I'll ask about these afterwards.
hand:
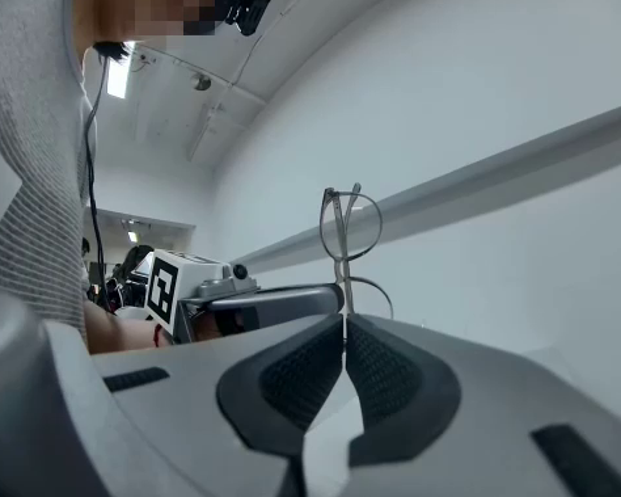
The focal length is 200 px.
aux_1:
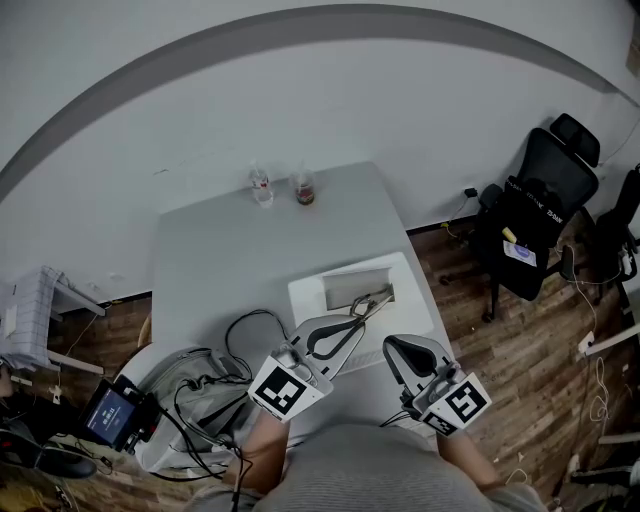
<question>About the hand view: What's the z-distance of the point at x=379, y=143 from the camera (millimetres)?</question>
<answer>802mm</answer>
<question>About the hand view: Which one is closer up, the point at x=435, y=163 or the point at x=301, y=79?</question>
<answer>The point at x=435, y=163</answer>
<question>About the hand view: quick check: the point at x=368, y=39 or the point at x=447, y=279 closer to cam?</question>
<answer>The point at x=447, y=279</answer>
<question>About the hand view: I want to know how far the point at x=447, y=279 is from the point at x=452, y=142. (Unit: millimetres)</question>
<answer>532mm</answer>
